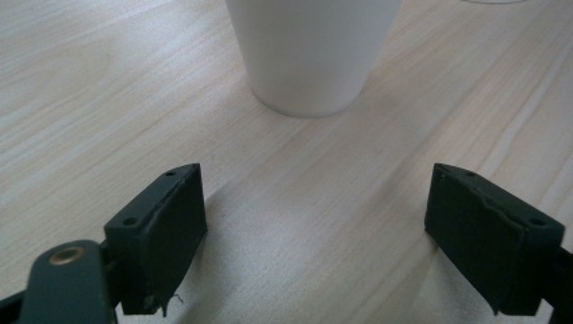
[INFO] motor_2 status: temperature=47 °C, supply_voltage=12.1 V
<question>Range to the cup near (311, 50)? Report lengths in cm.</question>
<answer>around 9.8 cm</answer>
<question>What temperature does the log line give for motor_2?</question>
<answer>47 °C</answer>
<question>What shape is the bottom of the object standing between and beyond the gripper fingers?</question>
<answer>Round</answer>
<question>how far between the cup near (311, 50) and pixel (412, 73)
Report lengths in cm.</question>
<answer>around 7.3 cm</answer>
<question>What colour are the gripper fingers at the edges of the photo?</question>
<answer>Black</answer>
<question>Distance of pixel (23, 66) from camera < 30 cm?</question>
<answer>yes</answer>
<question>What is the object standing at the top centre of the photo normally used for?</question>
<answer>Holding a drink</answer>
